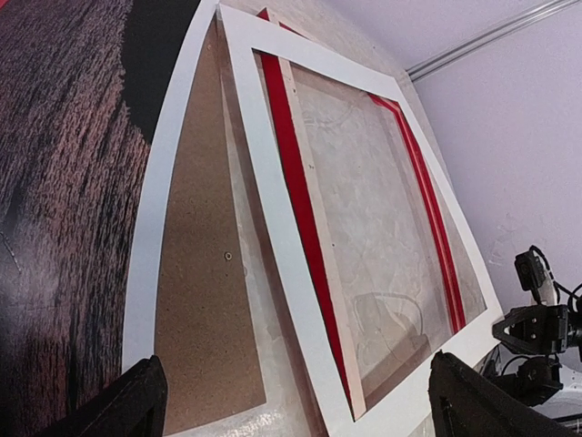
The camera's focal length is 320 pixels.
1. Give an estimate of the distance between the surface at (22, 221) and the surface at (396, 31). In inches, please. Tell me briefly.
About 29.4 in apart.
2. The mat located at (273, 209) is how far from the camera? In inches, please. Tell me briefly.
9.1 in, roughly.
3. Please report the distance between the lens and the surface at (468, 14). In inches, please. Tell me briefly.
That's 22.1 in.
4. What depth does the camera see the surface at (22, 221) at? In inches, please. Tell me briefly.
Somewhere near 4.2 in.
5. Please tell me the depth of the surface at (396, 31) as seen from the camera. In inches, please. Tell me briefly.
That's 24.1 in.
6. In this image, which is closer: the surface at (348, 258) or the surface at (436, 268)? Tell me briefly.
The surface at (348, 258) is closest.
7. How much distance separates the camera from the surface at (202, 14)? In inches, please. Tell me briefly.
Roughly 9.2 in from the viewpoint.
